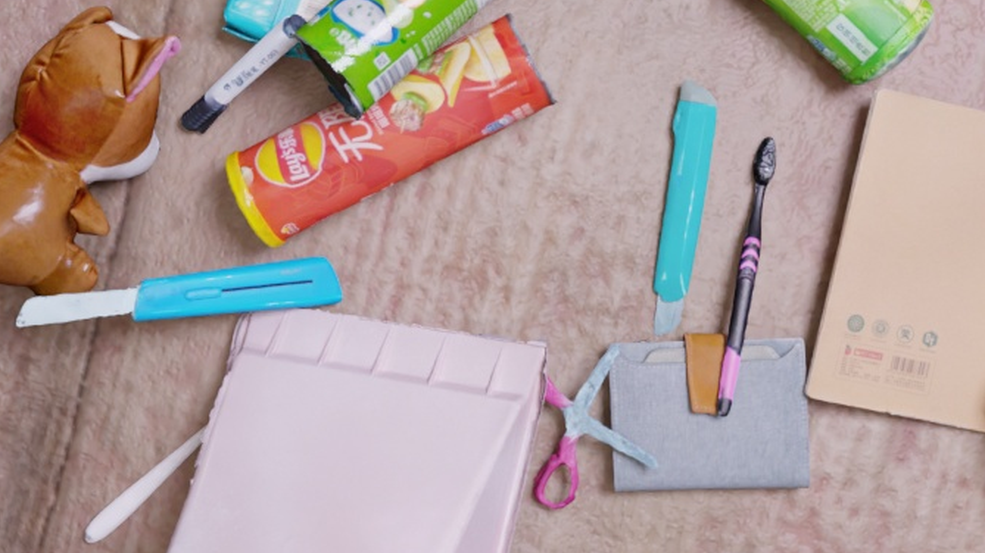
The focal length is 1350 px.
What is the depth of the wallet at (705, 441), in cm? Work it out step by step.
Endpoints: (609, 412), (808, 412)
Real span: about 13.3 cm
Apparent span = 808 - 609 = 199 px
Distance = focal length * real span / apparent span = 1350 * 13.3 / 199 = 90.2 cm
